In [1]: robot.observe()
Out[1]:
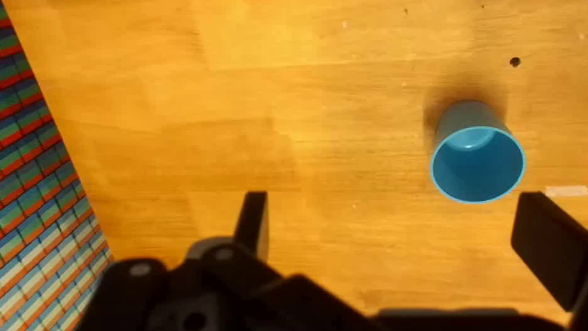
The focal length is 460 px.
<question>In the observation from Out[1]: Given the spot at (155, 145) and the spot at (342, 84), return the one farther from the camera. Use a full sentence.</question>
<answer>Seen from the camera, of the spot at (155, 145) and the spot at (342, 84) the further one is the spot at (155, 145).</answer>
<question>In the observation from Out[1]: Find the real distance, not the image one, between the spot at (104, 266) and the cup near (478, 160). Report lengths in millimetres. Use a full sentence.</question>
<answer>Taking depth into account, the spot at (104, 266) and the cup near (478, 160) are 863 mm apart.</answer>
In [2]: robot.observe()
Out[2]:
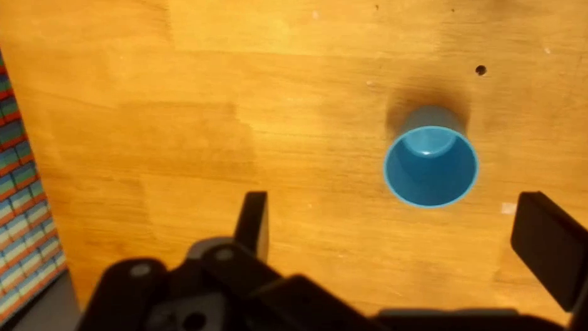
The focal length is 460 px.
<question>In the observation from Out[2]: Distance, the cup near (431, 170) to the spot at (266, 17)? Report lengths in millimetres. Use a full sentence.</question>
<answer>A straight line from the cup near (431, 170) to the spot at (266, 17) would be 223 mm long.</answer>
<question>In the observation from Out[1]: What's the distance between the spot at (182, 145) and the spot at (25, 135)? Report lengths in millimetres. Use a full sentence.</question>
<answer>The distance of the spot at (182, 145) from the spot at (25, 135) is about 417 mm.</answer>
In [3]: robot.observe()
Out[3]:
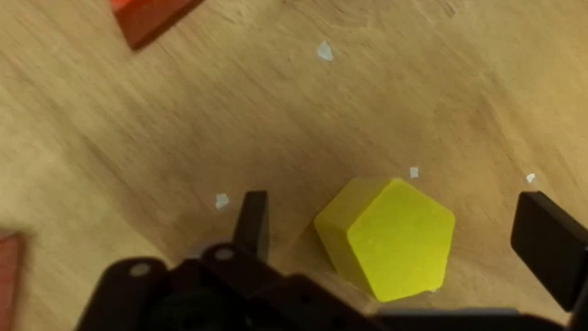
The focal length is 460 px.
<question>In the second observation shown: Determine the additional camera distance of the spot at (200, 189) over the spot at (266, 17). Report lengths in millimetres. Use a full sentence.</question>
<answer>The camera's distance to the spot at (200, 189) is greater than its distance to the spot at (266, 17) by 115 mm.</answer>
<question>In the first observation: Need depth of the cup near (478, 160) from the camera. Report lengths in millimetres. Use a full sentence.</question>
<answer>The cup near (478, 160) lies at roughly 465 mm from the camera.</answer>
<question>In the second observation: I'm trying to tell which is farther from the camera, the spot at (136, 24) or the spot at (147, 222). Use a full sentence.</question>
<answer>Of the spot at (136, 24) and the spot at (147, 222), the one sitting further away is the spot at (147, 222).</answer>
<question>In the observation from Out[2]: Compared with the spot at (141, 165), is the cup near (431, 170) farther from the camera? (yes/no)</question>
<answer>no</answer>
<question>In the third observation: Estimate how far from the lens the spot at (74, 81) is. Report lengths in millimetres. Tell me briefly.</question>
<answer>The spot at (74, 81) is at a depth of 184 mm.</answer>
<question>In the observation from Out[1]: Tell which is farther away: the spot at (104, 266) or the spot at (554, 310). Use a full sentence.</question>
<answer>Of the spot at (104, 266) and the spot at (554, 310), the one sitting further away is the spot at (104, 266).</answer>
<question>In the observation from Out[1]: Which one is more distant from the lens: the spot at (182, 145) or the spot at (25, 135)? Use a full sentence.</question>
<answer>Between the spot at (182, 145) and the spot at (25, 135), the object deeper in the scene is the spot at (25, 135).</answer>
